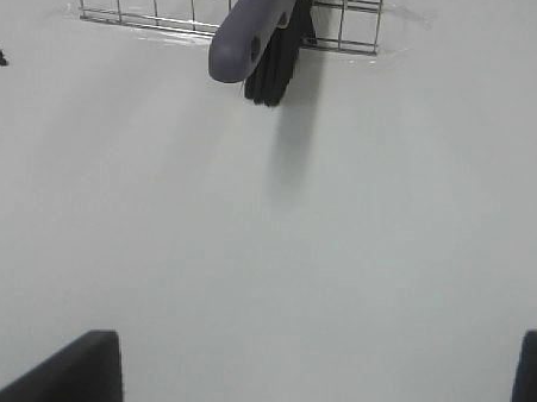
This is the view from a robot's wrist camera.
Question: Report the depth value at the brush at (x=266, y=26). Round it. Answer in a sentence.
Answer: The camera is separated from the brush at (x=266, y=26) by 39 cm.

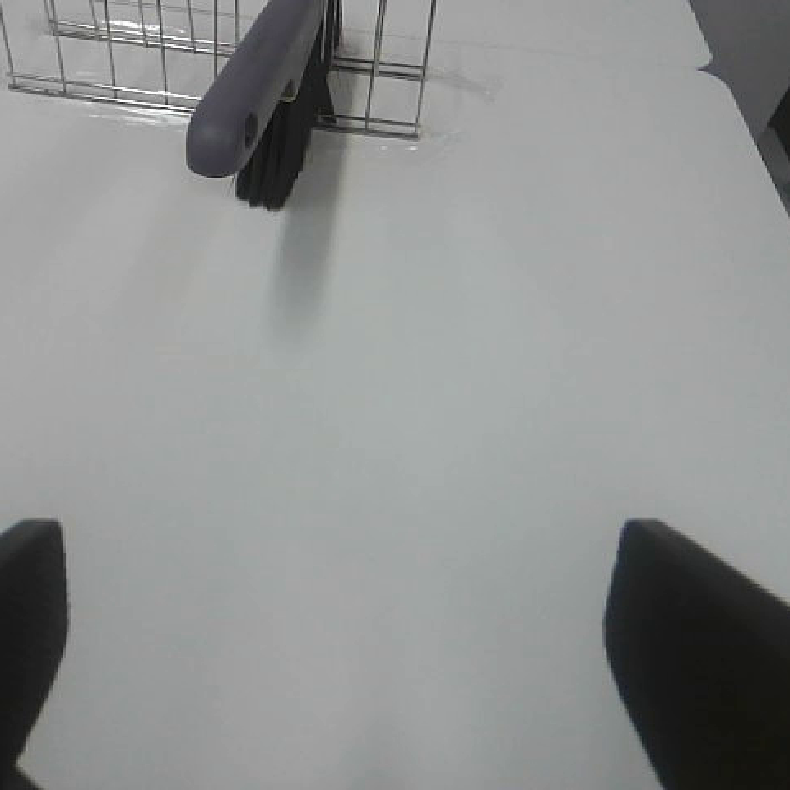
Question: Report the depth value at the brush at (x=265, y=99). Round it. Answer in a sentence.
Answer: The camera is separated from the brush at (x=265, y=99) by 39 cm.

